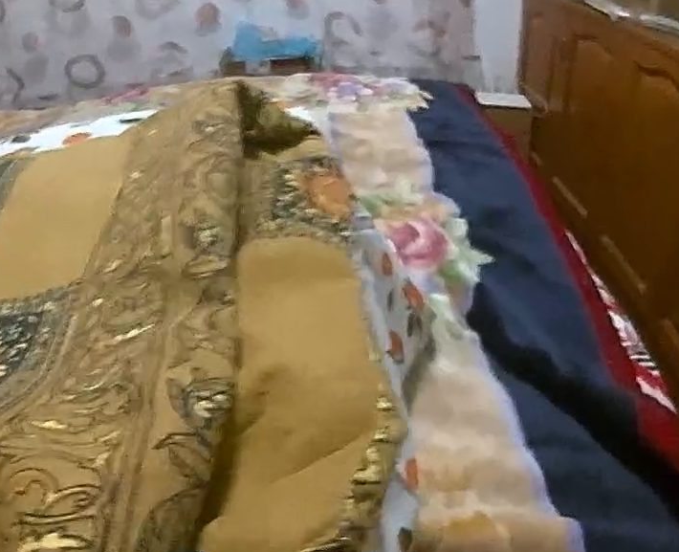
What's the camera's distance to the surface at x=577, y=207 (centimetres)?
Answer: Approximately 175.4cm.
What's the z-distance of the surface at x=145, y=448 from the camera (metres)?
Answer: Roughly 0.128m from the viewpoint.
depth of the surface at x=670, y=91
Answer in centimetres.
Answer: The camera is 117.2cm from the surface at x=670, y=91.
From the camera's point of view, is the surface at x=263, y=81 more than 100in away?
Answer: No.
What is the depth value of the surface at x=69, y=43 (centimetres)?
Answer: Estimated at 189.8cm.
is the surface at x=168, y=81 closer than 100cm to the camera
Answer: No.
